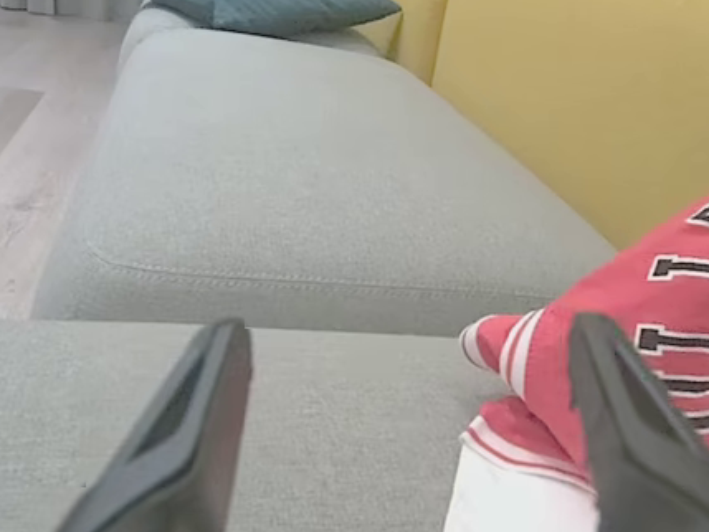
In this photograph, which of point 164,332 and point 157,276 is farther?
point 157,276

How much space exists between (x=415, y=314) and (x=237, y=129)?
1.148 ft

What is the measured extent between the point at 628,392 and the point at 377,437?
0.309 meters

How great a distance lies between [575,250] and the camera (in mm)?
776

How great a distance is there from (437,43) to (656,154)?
95.4 cm

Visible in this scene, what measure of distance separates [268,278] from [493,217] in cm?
25.7

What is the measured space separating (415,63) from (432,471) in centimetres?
152.7

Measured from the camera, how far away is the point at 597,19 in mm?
1022

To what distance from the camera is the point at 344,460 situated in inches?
14.36

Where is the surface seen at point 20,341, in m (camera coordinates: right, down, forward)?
(-0.179, 0.041, 0.445)

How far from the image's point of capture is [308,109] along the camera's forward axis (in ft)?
3.432

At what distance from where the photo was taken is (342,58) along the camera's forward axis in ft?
5.004

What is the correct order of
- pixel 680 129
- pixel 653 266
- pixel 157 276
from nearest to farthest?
pixel 653 266 < pixel 157 276 < pixel 680 129

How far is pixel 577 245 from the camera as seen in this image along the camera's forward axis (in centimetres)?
79.5

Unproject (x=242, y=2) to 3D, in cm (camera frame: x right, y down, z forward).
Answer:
(-22.2, -52.6, 163.1)

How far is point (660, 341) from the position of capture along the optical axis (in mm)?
320

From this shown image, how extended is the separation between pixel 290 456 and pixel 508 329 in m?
0.122

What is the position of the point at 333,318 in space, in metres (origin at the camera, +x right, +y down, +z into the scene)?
(-0.016, 0.042, 0.657)

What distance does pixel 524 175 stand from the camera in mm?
1008

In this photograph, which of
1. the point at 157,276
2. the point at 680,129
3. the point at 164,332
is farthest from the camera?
the point at 680,129

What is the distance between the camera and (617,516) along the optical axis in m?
0.081

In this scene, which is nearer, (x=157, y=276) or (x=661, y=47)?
(x=157, y=276)
